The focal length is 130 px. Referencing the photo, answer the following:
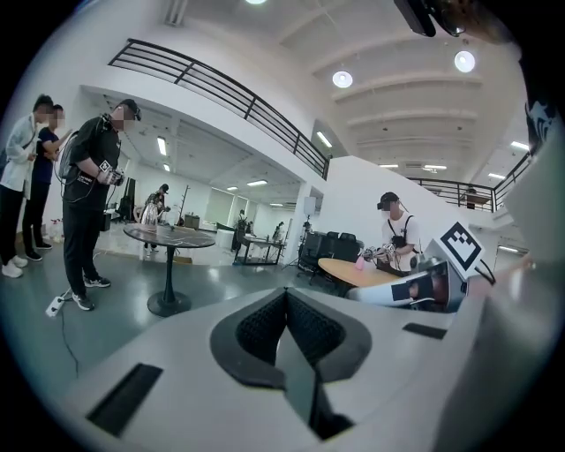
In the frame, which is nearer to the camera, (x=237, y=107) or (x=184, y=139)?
(x=237, y=107)

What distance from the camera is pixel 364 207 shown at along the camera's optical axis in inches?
69.19

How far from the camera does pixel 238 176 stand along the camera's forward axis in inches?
102.17

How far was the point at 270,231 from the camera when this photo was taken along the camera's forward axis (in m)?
3.651

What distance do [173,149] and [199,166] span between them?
2.138ft

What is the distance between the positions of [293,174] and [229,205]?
7.567 feet

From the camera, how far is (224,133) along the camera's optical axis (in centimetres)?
110.6

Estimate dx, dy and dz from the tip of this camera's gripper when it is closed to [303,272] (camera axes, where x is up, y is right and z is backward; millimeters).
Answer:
(-552, 300, -1618)

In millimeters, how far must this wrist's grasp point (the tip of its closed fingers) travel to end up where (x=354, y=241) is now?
1494

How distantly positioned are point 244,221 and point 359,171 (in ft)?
7.277

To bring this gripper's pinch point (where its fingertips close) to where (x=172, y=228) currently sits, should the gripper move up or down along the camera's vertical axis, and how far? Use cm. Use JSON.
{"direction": "up", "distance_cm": 4.8}

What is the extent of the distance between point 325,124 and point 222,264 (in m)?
3.022

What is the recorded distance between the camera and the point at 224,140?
1.445 meters

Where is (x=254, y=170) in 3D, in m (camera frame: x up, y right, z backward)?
(0.982, -0.443, -2.196)

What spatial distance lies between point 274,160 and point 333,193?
120.4 cm

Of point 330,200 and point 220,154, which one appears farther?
point 330,200

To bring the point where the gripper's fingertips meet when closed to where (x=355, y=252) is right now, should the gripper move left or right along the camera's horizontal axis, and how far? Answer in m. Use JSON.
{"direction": "right", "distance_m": 0.835}

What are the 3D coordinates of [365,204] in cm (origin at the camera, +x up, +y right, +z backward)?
(33.5, 124.9, -174.4)

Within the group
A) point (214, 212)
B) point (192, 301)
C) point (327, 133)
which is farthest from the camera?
point (214, 212)

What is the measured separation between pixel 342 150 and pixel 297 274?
3076 millimetres

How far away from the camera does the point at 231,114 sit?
3.444 feet

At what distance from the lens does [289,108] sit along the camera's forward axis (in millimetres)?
1647

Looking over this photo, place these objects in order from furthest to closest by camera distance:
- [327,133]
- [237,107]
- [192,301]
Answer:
[327,133], [237,107], [192,301]

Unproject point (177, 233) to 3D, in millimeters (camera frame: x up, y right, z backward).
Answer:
(-31, -516, -580)

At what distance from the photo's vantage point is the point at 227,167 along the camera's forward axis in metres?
2.247

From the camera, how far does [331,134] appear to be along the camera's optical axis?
2457 mm

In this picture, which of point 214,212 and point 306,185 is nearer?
point 306,185
